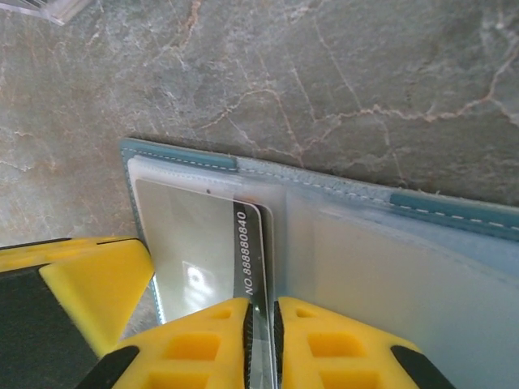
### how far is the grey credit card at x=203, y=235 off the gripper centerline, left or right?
Left 0.02 m.

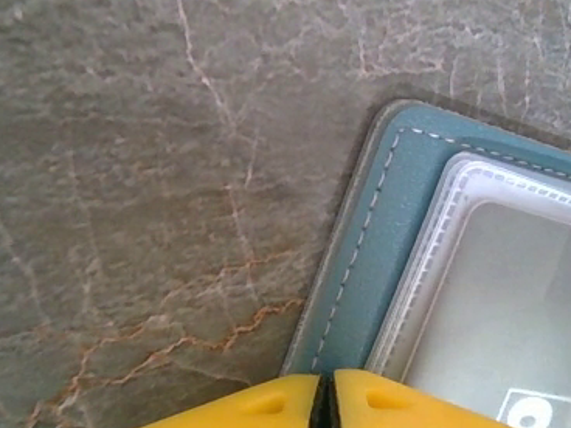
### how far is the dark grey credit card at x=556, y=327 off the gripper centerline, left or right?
Right 0.04 m.

